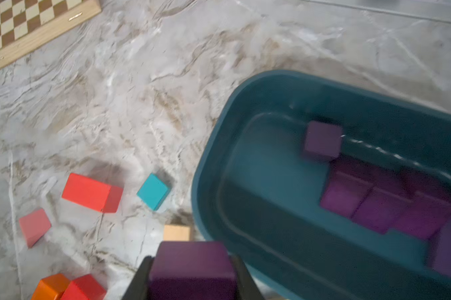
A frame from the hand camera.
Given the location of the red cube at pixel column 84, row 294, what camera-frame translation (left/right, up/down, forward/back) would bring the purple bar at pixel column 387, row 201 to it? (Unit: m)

Left: 0.280 meters / down: 0.098 meters / forward: 0.034 meters

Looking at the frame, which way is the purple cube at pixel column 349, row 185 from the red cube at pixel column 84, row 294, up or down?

Up

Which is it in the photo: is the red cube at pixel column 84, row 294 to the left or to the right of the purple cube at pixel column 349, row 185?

Left

